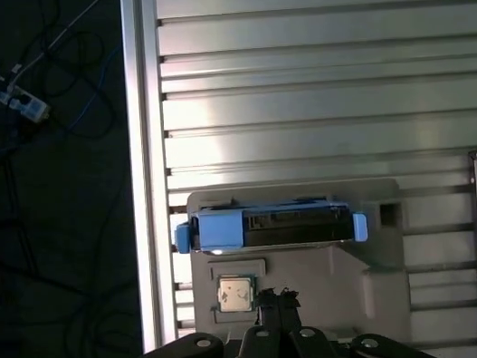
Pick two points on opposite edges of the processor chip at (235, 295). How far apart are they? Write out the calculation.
Actual size ≈ 3.4 cm
Endpoints: (235, 276), (235, 311)
Size in the image = 311 − 276 = 35 px
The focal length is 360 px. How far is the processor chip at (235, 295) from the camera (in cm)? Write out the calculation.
Depth = focal length × actual size / size in the image = 360 × 3.4 / 35 = 35.0 cm
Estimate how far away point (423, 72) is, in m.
0.37
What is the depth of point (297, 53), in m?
0.37
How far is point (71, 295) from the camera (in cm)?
116.0
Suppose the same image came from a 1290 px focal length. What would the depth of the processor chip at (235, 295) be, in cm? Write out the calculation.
Depth = focal length × actual size / size in the image = 1290 × 3.4 / 35 = 125.3 cm
